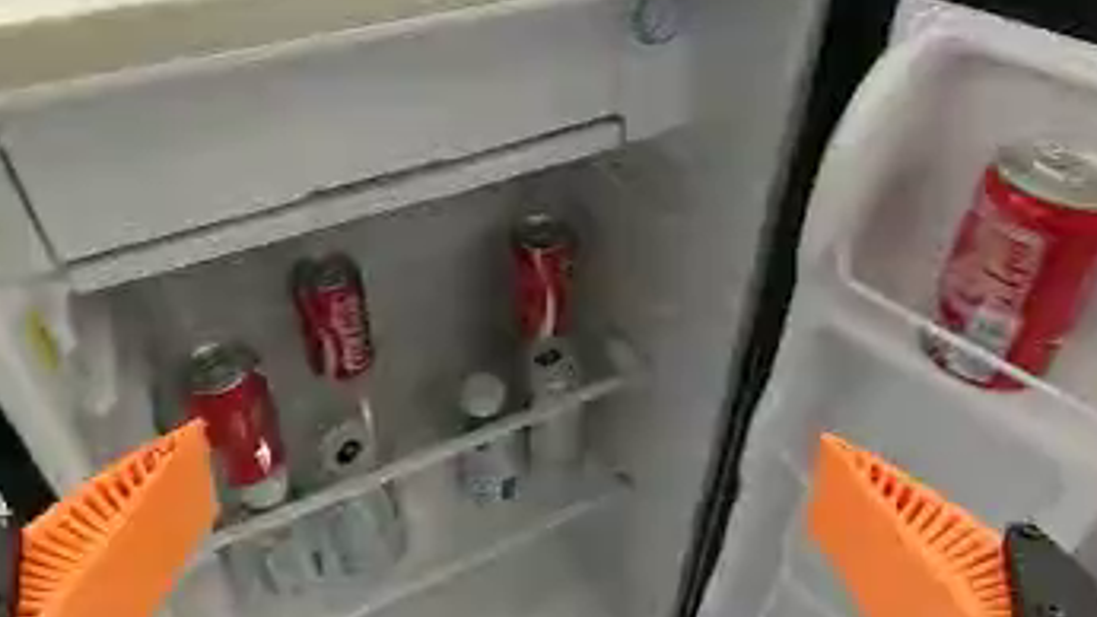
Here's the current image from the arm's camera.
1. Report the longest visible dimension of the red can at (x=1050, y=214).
4.3 inches
